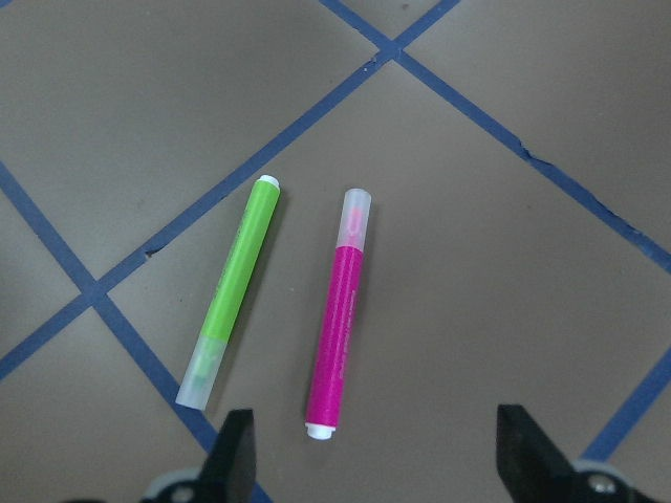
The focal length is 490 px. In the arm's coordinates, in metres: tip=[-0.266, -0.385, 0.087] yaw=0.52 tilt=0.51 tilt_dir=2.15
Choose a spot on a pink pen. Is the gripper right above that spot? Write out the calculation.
Pink pen: pixel (322, 414)
Where the gripper would land: (370, 437)
Error right in the image ≈ -0.023 m
Error up in the image ≈ 0.010 m
Image right, in the arm's axes = (cos(yaw), sin(yaw)) = (cos(0.52), sin(0.52)) = (0.868, 0.497)
Image up, in the arm's axes = (-sin(yaw), cos(yaw)) = (-0.497, 0.868)
Move = error right * image right + error up * image up = -0.023 * (0.868, 0.497) + 0.010 * (-0.497, 0.868) = (-0.025, -0.003) m
New position = tip + move = (-0.266, -0.385) + (-0.025, -0.003) = (-0.291, -0.388) m
Distance to move = sqrt((-0.025)^2 + (-0.003)^2) = 0.025 m
Lined up (within 0.02 m)? 0.025 >= 0.02, so no
